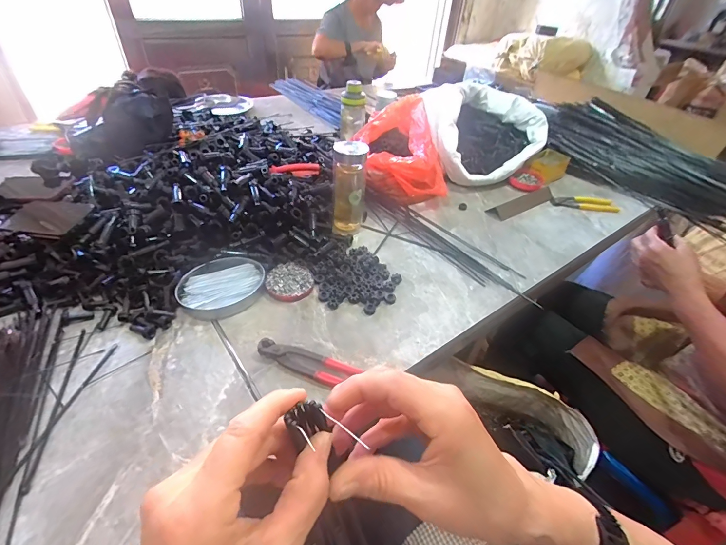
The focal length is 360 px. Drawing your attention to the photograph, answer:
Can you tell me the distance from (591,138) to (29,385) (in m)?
1.358

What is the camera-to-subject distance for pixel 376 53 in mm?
1552

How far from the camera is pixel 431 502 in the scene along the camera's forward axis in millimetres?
197

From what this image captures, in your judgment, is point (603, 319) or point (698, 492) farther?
point (603, 319)

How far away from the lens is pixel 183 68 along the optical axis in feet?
6.099

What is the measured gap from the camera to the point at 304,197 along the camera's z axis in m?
0.726

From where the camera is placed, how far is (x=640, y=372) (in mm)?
720

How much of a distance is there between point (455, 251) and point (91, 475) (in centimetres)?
62.7

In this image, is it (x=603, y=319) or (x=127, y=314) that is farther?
(x=603, y=319)

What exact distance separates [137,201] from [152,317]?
0.240 m

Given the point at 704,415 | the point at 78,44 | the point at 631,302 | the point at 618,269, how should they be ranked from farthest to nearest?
the point at 78,44, the point at 618,269, the point at 631,302, the point at 704,415

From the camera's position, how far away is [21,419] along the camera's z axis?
1.321 ft

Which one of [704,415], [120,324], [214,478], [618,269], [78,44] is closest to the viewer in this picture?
[214,478]

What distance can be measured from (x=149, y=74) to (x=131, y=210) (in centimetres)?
91.8

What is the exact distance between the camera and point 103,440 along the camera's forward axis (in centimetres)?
40.5

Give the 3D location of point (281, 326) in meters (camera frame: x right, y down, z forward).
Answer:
(-0.124, 0.083, 0.548)

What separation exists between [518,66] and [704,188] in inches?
62.03

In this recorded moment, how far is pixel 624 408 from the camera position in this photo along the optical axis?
0.679 metres

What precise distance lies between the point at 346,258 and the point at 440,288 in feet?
0.589

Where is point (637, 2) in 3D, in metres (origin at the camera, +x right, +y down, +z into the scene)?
(1.415, -1.394, 1.844)

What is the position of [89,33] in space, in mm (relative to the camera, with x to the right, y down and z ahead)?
(-1142, -997, 1491)

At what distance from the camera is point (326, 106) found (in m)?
1.248

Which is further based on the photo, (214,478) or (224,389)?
(224,389)
